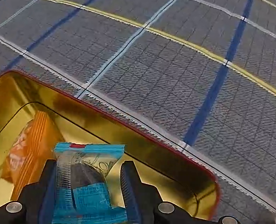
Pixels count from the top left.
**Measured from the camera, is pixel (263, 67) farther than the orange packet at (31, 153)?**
Yes

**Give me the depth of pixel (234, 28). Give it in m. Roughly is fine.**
0.25

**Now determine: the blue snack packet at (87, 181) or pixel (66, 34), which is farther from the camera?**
pixel (66, 34)

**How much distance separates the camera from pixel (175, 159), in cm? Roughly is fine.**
12

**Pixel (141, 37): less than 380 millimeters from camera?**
Yes

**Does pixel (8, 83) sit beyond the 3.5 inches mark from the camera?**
Yes

